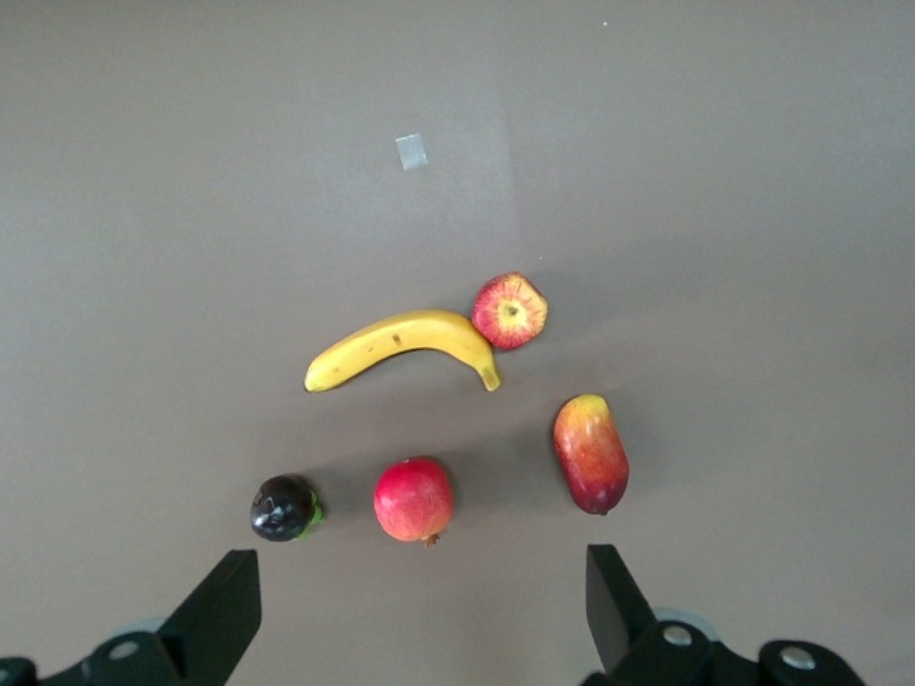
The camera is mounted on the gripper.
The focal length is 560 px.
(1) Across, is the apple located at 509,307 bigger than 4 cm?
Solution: Yes.
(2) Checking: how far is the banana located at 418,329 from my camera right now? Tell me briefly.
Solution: It's 51.8 cm away.
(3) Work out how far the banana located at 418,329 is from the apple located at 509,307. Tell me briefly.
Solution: About 8.9 cm, straight-line.
